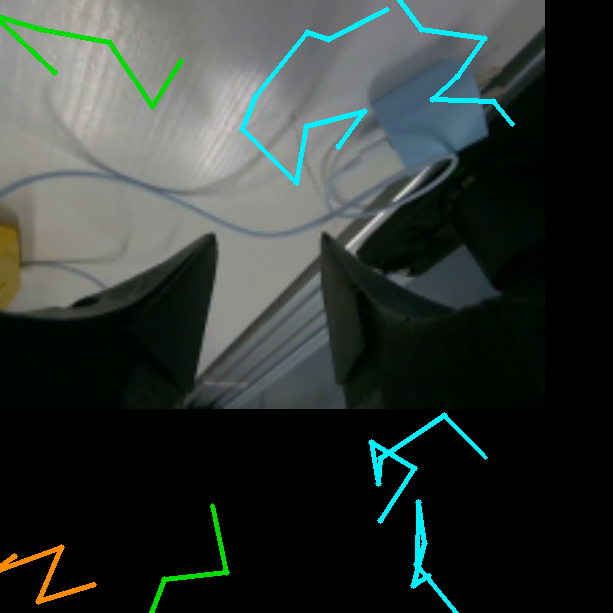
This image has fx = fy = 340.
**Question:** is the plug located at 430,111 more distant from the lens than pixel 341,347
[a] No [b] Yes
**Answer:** [b] Yes

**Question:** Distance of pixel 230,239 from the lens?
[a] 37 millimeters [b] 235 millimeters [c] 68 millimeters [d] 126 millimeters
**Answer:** [b] 235 millimeters

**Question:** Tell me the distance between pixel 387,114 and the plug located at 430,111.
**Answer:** 19 millimeters.

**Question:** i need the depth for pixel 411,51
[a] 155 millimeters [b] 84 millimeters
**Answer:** [a] 155 millimeters

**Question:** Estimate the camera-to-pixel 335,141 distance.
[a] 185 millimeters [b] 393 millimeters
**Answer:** [a] 185 millimeters

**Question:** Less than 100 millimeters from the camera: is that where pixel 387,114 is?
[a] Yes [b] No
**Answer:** [b] No

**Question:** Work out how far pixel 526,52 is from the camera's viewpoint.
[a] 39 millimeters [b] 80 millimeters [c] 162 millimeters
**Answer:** [c] 162 millimeters

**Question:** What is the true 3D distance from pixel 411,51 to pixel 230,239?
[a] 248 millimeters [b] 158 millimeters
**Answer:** [b] 158 millimeters

